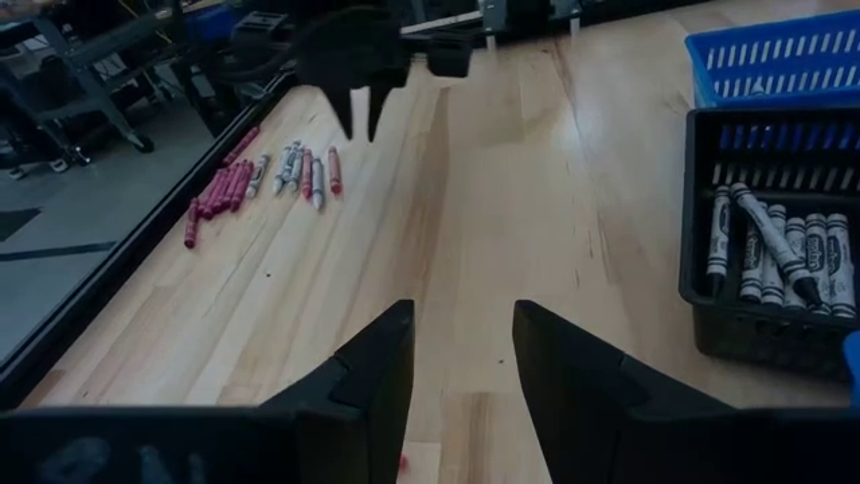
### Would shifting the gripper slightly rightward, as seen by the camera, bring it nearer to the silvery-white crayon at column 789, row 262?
yes

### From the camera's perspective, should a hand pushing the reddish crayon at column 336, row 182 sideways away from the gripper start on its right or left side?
right

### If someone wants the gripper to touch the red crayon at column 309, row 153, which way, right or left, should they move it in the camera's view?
left

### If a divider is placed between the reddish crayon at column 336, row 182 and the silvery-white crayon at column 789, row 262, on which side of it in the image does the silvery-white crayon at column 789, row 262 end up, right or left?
right

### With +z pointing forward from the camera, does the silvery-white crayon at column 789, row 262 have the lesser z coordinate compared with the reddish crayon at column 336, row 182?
yes

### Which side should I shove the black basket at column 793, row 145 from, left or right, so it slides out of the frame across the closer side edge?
left

